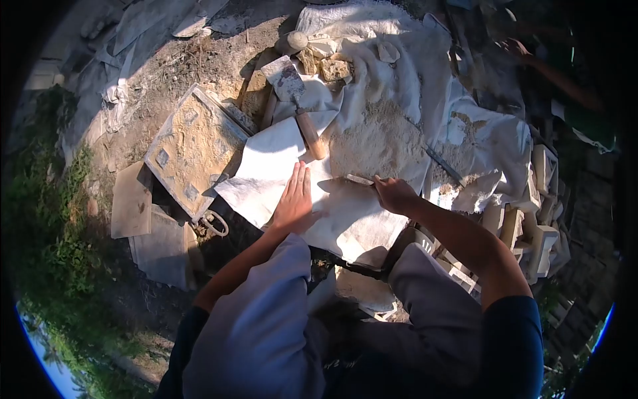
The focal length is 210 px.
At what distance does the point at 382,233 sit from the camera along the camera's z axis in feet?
1.826

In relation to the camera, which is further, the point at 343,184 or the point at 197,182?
the point at 343,184

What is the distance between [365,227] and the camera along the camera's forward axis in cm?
54.6

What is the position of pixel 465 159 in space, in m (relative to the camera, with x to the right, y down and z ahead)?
(0.488, -0.152, 0.520)

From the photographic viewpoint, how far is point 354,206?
21.97 inches

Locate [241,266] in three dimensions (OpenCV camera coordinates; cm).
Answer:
(-13.9, 11.4, 36.0)

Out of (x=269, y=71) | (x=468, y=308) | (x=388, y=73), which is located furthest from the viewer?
(x=388, y=73)

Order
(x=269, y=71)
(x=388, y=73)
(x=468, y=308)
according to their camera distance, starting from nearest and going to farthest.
1. (x=468, y=308)
2. (x=269, y=71)
3. (x=388, y=73)

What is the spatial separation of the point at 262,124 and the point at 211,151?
0.492ft

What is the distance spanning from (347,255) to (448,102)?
0.549 metres

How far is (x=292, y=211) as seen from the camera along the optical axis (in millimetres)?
465

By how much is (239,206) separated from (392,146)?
1.367 ft

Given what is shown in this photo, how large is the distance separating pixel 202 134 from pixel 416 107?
557mm

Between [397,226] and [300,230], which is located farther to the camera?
[397,226]

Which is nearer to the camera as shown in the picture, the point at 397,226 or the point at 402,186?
the point at 402,186

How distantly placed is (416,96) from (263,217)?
532 millimetres

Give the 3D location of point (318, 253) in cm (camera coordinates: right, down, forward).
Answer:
(0.9, 13.1, 56.2)

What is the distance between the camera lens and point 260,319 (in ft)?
0.568

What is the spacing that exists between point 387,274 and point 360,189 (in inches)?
10.77

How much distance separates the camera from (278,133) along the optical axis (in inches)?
16.32

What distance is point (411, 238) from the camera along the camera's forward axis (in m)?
0.556

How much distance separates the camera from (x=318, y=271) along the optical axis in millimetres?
579

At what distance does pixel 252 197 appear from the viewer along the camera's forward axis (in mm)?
446
